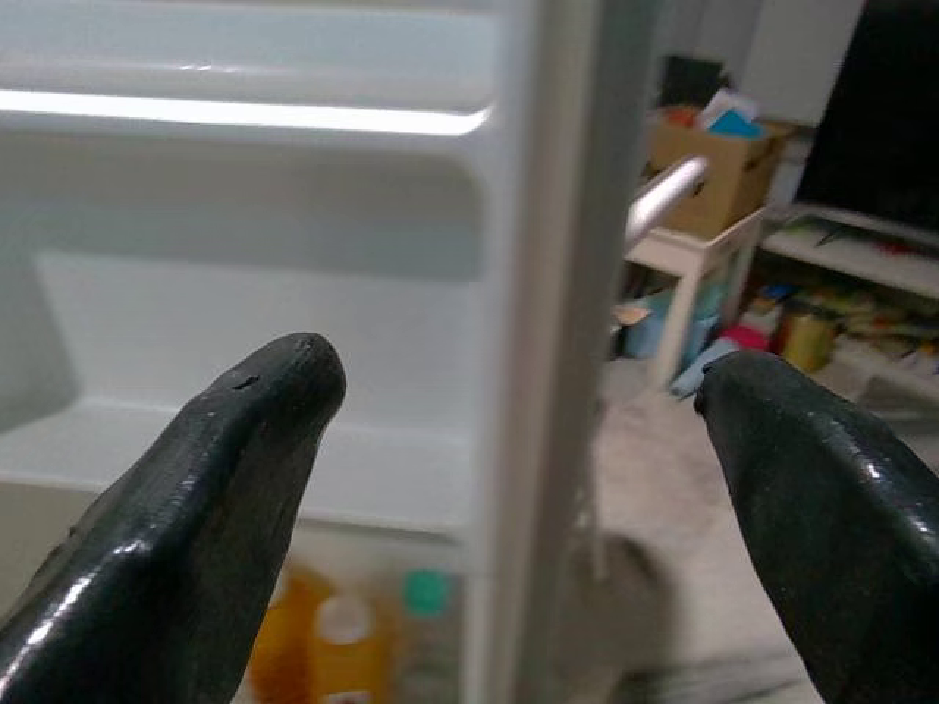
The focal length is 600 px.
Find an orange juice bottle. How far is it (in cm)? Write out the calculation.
Pixel: (349, 638)
Endpoints: (311, 648), (391, 651)
Size in pixels = sqrt((391 - 311)**2 + (651 - 648)**2) = 80 px
Physical size ~ 5.9 cm
Distance = focal length * physical size / size in pixels = 600 * 5.9 / 80 = 44.2 cm
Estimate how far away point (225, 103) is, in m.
0.201
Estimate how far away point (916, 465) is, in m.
0.064
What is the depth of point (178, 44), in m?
0.204
